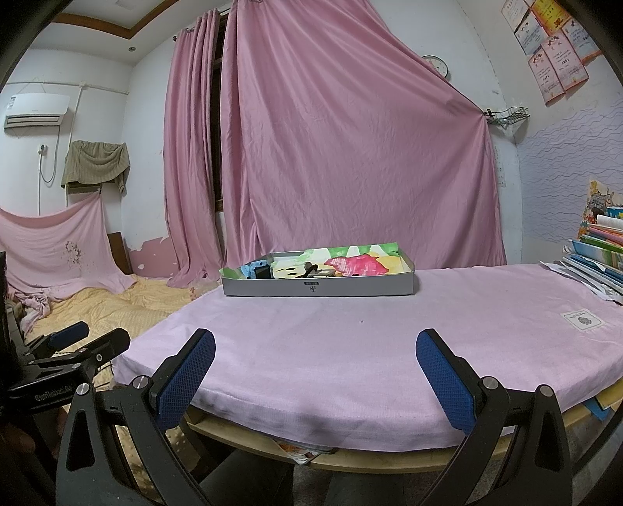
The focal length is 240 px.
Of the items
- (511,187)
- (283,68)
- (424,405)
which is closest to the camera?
(424,405)

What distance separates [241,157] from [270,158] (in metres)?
0.214

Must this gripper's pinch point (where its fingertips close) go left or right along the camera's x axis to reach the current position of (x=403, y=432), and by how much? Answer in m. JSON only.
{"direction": "right", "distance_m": 0.064}

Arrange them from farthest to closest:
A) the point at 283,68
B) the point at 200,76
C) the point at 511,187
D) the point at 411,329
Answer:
the point at 200,76, the point at 283,68, the point at 511,187, the point at 411,329

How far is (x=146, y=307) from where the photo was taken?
1267 mm

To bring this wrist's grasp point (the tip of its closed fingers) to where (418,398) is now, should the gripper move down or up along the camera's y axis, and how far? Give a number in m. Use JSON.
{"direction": "down", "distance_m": 0.068}

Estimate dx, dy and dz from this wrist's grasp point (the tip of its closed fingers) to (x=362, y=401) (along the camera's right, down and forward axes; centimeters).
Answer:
(3.7, 7.0, 3.0)

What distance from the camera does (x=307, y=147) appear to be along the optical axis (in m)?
1.187

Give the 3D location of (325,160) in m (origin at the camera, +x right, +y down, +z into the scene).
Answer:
(0.065, -0.533, 1.181)

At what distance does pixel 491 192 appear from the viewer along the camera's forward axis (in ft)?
3.234

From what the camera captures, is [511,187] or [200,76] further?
[200,76]

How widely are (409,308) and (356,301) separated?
0.082 m

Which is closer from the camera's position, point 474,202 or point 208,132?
point 474,202

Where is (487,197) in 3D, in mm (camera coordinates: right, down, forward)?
(925, -347, 993)

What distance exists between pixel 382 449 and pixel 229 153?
1454 millimetres

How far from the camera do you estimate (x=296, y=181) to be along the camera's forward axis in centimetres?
121.3

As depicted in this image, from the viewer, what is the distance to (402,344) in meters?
0.228

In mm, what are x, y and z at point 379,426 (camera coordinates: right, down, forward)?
(48, 118, 138)

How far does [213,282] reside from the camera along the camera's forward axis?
4.934ft

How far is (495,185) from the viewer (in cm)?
97.2

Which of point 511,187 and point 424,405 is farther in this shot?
point 511,187

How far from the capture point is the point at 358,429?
0.143 meters

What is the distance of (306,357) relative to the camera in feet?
0.747

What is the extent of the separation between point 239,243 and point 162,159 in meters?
1.208

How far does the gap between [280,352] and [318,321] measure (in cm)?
7.8

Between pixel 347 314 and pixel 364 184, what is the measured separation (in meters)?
0.984

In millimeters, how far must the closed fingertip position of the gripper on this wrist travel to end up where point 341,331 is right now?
153
